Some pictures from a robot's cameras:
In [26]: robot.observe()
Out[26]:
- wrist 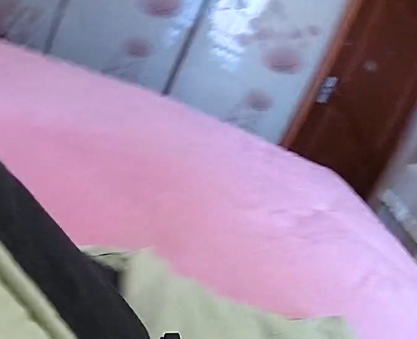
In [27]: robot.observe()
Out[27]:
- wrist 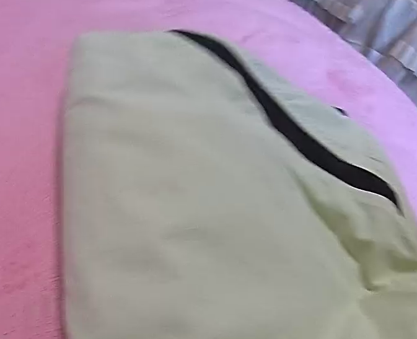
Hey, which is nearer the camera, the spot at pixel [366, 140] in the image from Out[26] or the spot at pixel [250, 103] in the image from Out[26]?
Looks like the spot at pixel [250, 103] in the image from Out[26].
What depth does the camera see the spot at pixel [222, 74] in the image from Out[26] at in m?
Estimated at 2.05 meters.
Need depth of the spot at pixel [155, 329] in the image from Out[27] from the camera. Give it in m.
I'd estimate 0.14 meters.
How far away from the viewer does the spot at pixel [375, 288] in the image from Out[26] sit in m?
About 0.62 meters from the camera.
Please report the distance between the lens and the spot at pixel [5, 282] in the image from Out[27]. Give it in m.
I'd say 0.16 meters.
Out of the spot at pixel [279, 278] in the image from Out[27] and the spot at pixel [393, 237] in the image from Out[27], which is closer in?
Going with the spot at pixel [279, 278] in the image from Out[27].
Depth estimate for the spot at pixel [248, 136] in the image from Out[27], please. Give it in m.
About 0.25 meters from the camera.
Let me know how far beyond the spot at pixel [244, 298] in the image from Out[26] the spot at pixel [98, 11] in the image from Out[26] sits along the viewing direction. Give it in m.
Estimated 1.52 meters.
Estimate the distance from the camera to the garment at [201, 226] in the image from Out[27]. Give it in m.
The garment at [201, 226] in the image from Out[27] sits about 0.18 meters away.
